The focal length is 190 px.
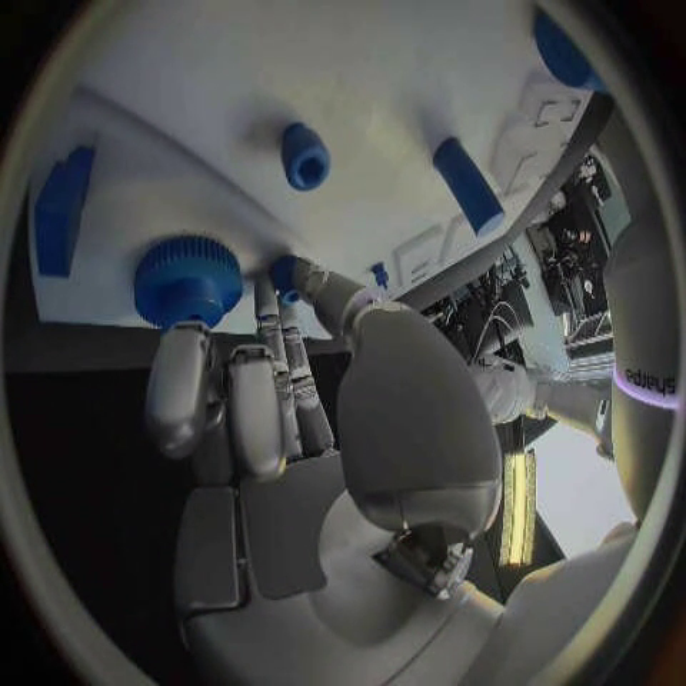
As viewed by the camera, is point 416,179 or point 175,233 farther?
point 416,179

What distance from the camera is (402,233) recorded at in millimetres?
140

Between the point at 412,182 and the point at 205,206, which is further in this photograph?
the point at 412,182

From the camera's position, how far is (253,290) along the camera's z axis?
0.134m

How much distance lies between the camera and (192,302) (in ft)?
0.248

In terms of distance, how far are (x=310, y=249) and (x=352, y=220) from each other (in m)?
0.031

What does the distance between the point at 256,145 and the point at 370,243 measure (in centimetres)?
10.4

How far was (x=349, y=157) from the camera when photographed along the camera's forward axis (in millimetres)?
64

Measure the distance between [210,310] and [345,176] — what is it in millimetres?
85

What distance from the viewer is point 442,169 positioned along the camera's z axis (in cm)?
7.1

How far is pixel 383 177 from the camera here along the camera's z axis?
0.264ft

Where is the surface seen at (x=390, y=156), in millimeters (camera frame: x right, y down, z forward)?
(24, -67, 69)

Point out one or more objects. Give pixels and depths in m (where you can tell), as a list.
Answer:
- blue hollow cylinder (305, 155): 0.042 m
- blue bar (469, 183): 0.062 m
- small blue peg (287, 273): 0.115 m
- white board (359, 73)

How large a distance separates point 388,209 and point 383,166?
0.113ft

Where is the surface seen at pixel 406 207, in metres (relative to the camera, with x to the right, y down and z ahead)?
(0.046, -0.071, 0.111)

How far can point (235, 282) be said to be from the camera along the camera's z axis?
0.312 feet

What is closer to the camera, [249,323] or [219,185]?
[219,185]

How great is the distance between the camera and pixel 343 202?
0.088 meters
